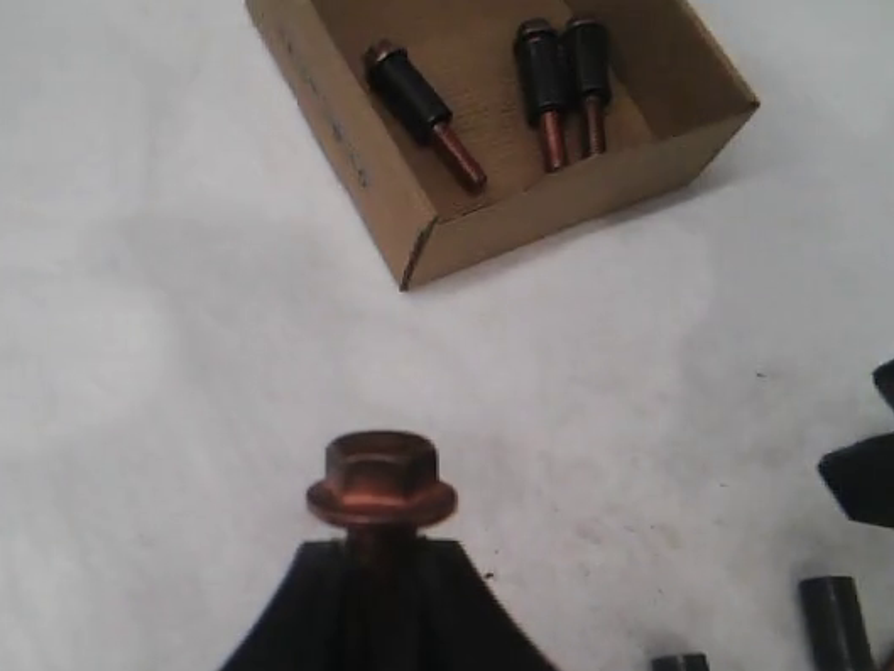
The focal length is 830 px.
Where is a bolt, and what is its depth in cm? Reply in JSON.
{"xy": [408, 93], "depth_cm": 35.2}
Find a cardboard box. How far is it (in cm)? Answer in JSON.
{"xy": [681, 102], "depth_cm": 35.4}
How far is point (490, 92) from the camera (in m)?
0.379
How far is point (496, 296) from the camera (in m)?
0.345
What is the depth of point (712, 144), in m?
0.342
